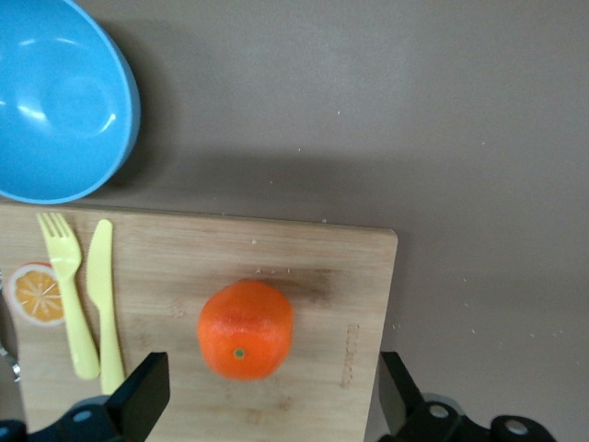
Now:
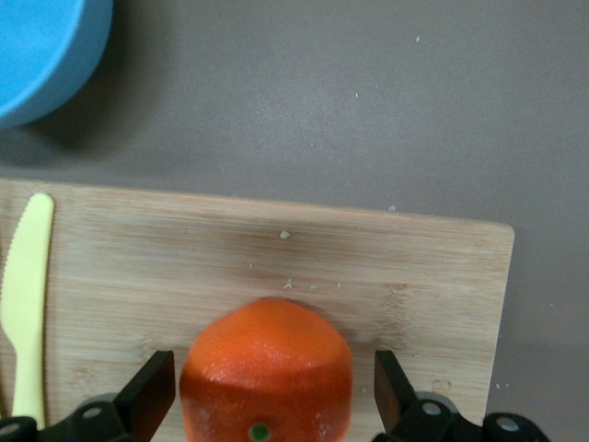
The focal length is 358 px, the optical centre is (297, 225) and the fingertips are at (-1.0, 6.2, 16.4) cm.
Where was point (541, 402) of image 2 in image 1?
[420, 336]
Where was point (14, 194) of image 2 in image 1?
[88, 219]
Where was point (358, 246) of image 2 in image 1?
[300, 248]
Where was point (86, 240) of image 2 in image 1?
[133, 246]
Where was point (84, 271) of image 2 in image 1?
[134, 263]
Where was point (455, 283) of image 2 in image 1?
[360, 269]
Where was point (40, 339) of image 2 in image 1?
[112, 303]
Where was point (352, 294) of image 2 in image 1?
[297, 275]
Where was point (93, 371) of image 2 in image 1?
[144, 320]
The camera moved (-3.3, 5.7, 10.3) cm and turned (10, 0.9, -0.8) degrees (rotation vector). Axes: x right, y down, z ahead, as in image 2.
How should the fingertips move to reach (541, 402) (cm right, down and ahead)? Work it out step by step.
Same point in image 1: (420, 336)
Lens distortion: small
With the camera's turn undone = (420, 336) rotated by (-10, -0.9, 0.8) degrees = (420, 410)
Parallax in x = 420 - 541 = -121 px
Pixels from centre = 420 - 297 = 123 px
Depth = (focal length * move right - pixels from centre * move ahead) / parallax = (358 * (-3.3) - 123 * 10.3) / (-121) = (-1181.4 - 1266.9) / (-121) = -2448.3 / (-121) = 20.2 cm
Right of the camera: about 13.9 cm
Down from the camera: about 10.2 cm
From the fingertips = (right, down, depth) - fingertips = (13.9, 10.2, 20.2) - (-1.0, 6.2, 16.4) = (14.9, 4.0, 3.8) cm
Is that point where the fingertips would close? no
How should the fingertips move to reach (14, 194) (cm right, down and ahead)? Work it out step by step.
Same point in image 1: (88, 219)
Lens distortion: small
With the camera's turn undone = (88, 219) rotated by (-10, -0.9, 0.8) degrees = (78, 279)
Parallax in y = 279 - 194 = 85 px
Pixels from centre = 279 - 225 = 54 px
Depth = (focal length * move down - pixels from centre * move ahead) / parallax = (358 * 5.7 - 54 * 10.3) / 85 = (2040.6 - 556.2) / 85 = 1484.4 / 85 = 17.5 cm
Right of the camera = (x - centre x) * depth / focal length = (14 - 297) * 17.5 / 358 = -13.8 cm
Down from the camera = (y - centre y) * depth / focal length = (194 - 225) * 17.5 / 358 = -1.5 cm
From the fingertips = (right, down, depth) - fingertips = (-13.8, -1.5, 17.5) - (-1.0, 6.2, 16.4) = (-12.8, -7.7, 1.1) cm
Is that point where the fingertips would close? no
